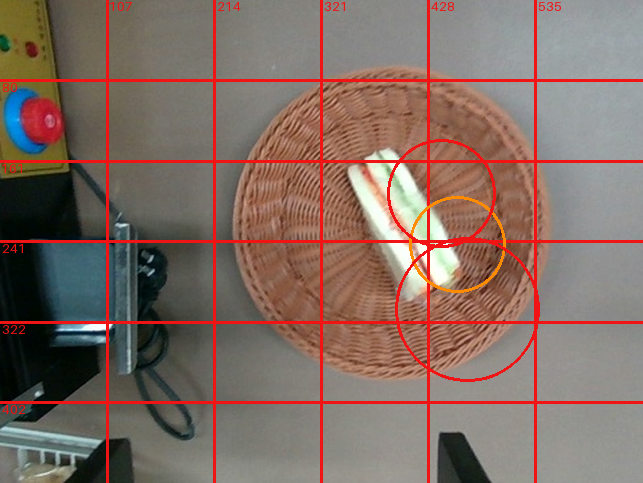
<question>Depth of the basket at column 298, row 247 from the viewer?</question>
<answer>Close to 54.3 cm.</answer>
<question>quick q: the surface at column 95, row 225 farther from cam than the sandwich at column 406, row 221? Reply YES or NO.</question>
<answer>YES</answer>
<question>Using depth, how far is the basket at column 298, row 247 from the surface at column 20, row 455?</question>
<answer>44.5 cm or so.</answer>
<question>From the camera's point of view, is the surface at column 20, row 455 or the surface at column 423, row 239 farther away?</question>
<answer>The farther one is the surface at column 20, row 455.</answer>
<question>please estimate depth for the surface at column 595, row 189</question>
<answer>49.7 cm, roughly.</answer>
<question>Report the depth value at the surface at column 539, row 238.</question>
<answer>I'd estimate 45.9 cm.</answer>
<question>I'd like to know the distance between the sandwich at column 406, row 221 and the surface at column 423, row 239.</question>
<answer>Just about 2.3 cm.</answer>
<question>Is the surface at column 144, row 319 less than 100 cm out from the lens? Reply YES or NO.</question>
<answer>YES</answer>
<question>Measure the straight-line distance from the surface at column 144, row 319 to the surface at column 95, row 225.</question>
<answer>Just about 11.4 cm.</answer>
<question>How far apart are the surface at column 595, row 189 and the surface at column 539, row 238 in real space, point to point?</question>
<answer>9.4 cm</answer>
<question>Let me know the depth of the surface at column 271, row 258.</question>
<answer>The camera is 53.2 cm from the surface at column 271, row 258.</answer>
